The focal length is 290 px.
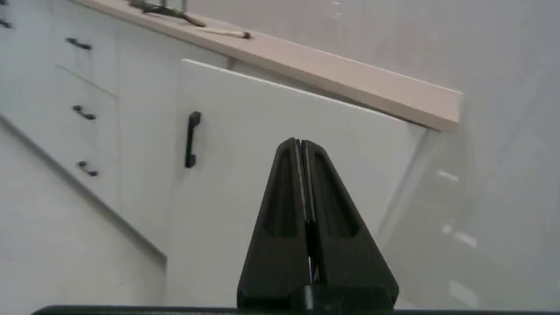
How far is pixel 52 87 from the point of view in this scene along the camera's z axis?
3.441ft

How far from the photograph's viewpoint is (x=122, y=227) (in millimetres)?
981

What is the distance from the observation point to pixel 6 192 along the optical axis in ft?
3.85

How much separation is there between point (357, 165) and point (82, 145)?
990 millimetres

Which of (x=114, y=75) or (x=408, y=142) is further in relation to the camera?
(x=114, y=75)

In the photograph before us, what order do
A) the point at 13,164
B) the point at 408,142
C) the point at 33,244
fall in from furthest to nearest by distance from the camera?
the point at 13,164
the point at 33,244
the point at 408,142

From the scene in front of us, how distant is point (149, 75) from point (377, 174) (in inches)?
23.52

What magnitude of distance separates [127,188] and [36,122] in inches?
27.60

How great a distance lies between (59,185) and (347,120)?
140.1cm

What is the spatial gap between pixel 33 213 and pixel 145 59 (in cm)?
87.8

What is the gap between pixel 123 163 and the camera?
2.864 ft

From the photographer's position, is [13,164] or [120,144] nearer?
[120,144]

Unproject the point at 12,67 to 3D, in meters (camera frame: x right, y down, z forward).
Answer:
(-1.167, -0.394, 1.234)

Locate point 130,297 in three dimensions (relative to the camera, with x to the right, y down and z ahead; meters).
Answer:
(-0.468, 0.439, 0.888)

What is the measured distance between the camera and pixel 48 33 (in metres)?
0.99

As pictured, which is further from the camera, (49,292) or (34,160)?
(34,160)

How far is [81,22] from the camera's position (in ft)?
2.77

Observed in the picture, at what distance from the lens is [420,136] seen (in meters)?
0.41

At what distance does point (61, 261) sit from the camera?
949 mm

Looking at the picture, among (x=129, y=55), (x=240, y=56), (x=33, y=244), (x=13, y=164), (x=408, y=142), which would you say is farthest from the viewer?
(x=13, y=164)

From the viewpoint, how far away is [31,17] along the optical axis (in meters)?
1.03

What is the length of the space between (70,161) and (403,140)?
1200mm

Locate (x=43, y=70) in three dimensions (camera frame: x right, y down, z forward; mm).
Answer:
(-896, -331, 1068)
